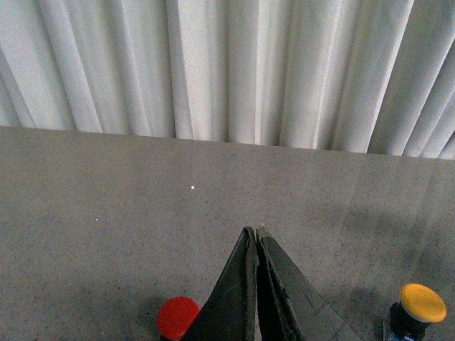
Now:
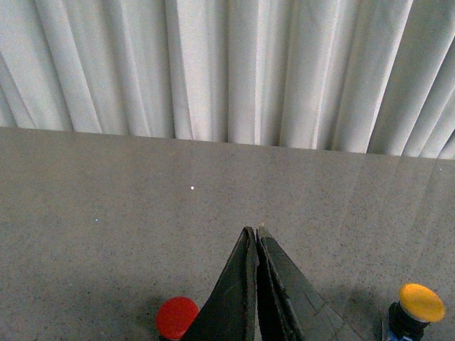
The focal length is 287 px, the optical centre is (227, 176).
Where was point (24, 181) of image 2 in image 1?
[24, 180]
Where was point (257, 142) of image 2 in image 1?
[257, 141]
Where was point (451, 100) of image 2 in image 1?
[452, 100]
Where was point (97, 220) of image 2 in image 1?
[97, 219]
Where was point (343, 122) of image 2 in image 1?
[344, 122]
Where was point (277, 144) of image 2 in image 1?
[278, 144]
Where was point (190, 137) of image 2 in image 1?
[191, 136]
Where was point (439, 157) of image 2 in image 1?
[439, 157]
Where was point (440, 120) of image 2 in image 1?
[440, 120]
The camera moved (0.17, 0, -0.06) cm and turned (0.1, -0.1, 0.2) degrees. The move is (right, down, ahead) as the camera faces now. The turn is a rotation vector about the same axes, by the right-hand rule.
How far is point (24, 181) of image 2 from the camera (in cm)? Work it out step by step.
Same point in image 1: (24, 180)
Lens distortion: small
Corrected for the turn = (24, 180) rotated by (-0.1, 0.1, -0.2) degrees = (25, 181)
Parallax in x = 25 − 24 = 1 px, too small to triangulate
Depth by eye ≈ 55.1 cm
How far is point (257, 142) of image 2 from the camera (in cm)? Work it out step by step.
Same point in image 1: (257, 141)
Lens distortion: small
Corrected for the turn = (257, 141) rotated by (-0.1, 0.1, -0.2) degrees = (257, 141)
Parallax in y = 141 − 142 = -1 px, too small to triangulate
Depth by eye ≈ 72.8 cm
